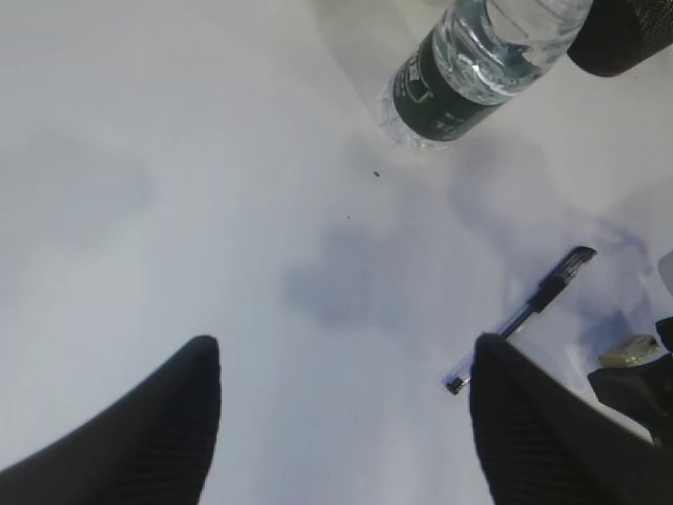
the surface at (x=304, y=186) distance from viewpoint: 32.7 centimeters
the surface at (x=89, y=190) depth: 29.0 centimeters
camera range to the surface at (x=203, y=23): 32.7 centimeters
